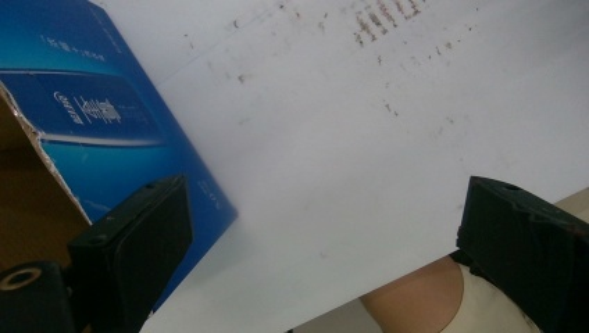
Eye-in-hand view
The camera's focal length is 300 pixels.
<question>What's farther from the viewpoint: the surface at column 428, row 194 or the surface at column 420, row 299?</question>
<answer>the surface at column 420, row 299</answer>
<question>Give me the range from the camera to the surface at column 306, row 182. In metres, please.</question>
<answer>About 0.308 metres from the camera.</answer>
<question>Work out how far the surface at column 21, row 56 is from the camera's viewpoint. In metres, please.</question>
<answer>About 0.165 metres.</answer>
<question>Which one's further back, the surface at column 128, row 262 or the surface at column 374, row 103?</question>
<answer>That's the surface at column 374, row 103.</answer>
